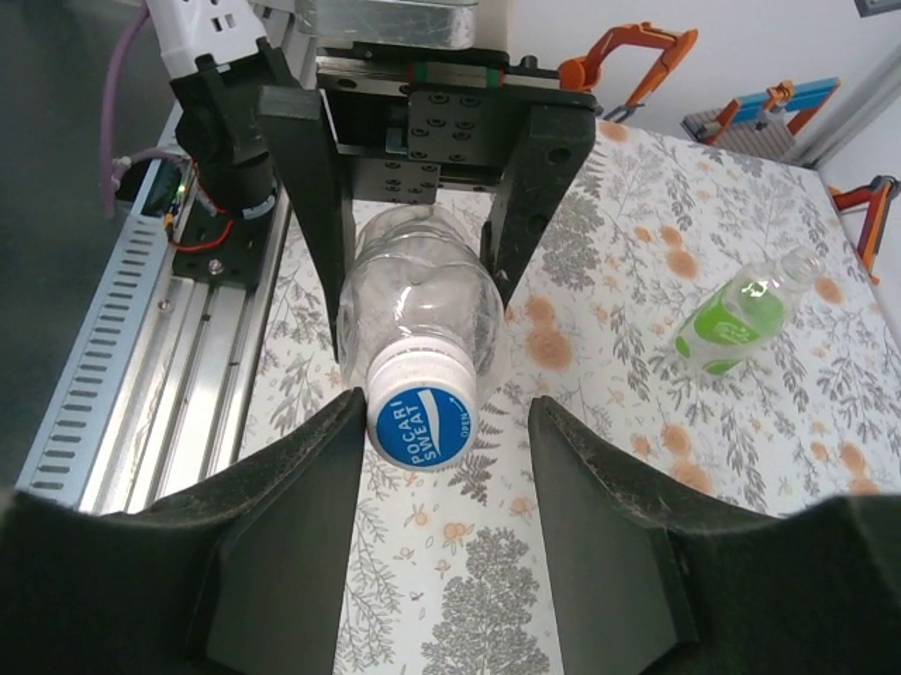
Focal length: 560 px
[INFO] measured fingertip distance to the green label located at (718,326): 41 centimetres
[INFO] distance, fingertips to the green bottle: 40 centimetres
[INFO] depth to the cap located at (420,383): 14 centimetres
